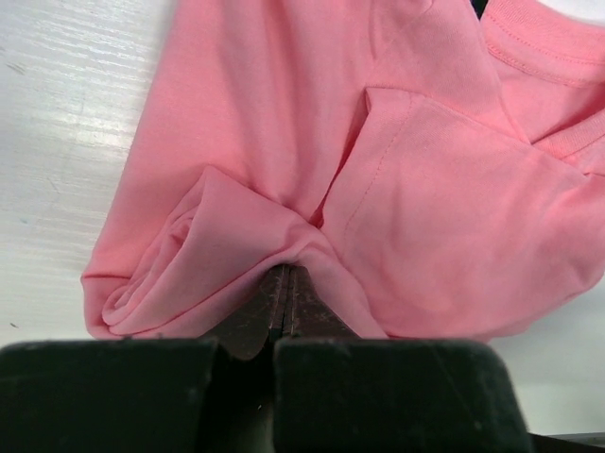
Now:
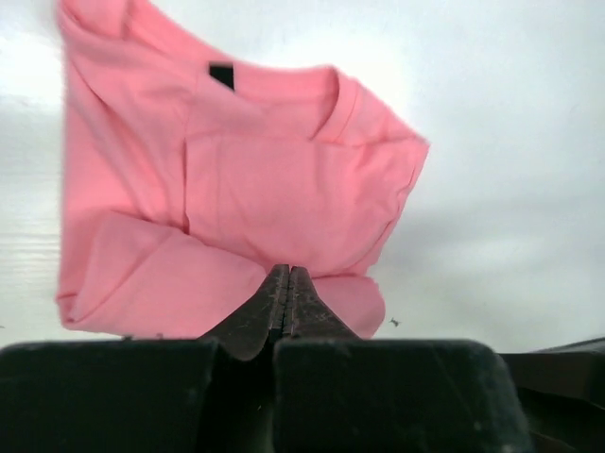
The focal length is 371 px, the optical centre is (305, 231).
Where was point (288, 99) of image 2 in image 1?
[541, 70]
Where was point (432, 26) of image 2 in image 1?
out of view
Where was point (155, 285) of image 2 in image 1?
hidden
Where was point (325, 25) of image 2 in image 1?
out of view
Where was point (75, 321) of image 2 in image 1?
hidden
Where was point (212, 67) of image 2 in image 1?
out of view
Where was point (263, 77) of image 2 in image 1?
[527, 19]
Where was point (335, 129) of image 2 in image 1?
[577, 140]
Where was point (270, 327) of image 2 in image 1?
on the gripper
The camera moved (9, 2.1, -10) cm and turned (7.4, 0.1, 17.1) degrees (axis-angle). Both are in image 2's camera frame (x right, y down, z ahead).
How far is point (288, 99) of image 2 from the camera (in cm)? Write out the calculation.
Same point in image 1: (541, 70)
Lens distortion: small
Corrected for the turn = (541, 70) rotated by (-7.4, -0.1, -17.1) degrees = (479, 66)
Parallax in x = 479 - 288 = 191 px
Pixels from centre = 479 - 305 = 174 px
Depth = (focal length * move right - pixels from centre * move ahead) / parallax = (371 * 9 - 174 * (-10)) / 191 = (3339 - (-1740)) / 191 = 5079 / 191 = 26.6 cm
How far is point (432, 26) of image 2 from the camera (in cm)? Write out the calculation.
Same point in image 1: out of view, so can't triangulate
Depth by eye: about 28.7 cm
